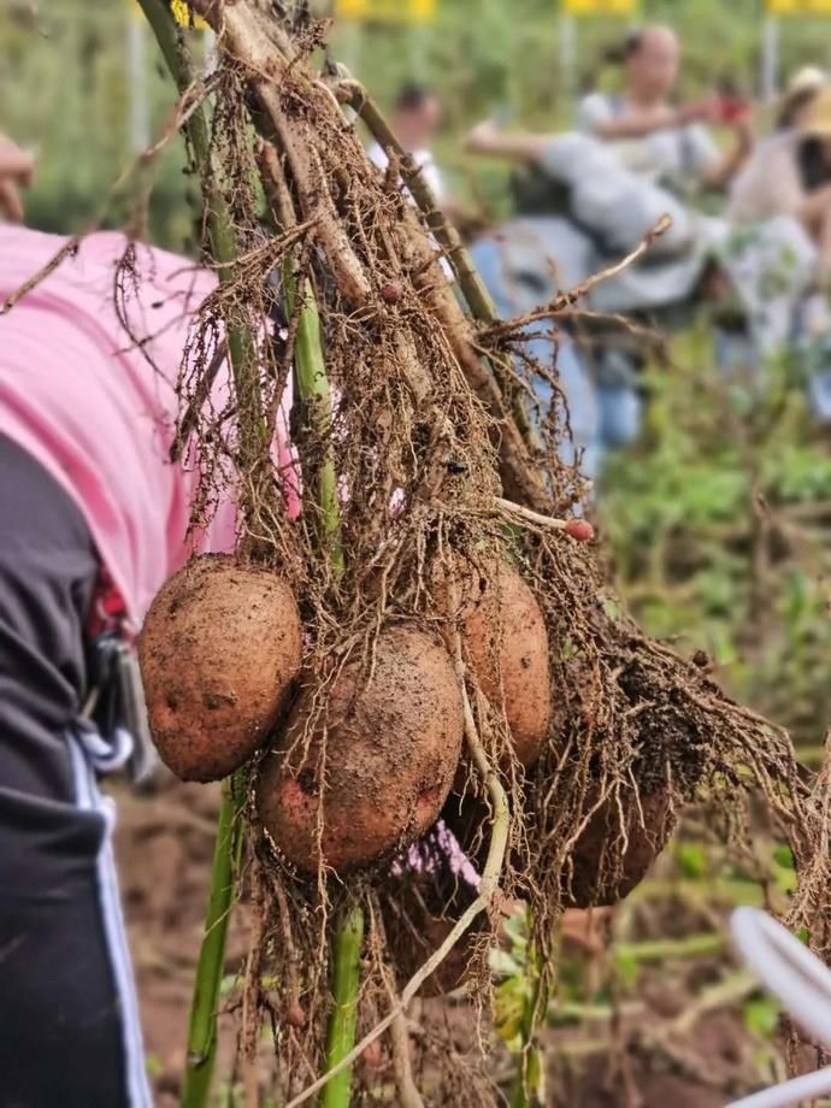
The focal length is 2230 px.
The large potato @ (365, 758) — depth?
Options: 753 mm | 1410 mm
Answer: 753 mm
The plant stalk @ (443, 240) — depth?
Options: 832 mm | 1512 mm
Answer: 832 mm
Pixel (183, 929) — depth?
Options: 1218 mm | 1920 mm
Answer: 1218 mm
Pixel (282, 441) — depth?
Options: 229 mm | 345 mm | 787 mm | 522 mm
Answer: 787 mm
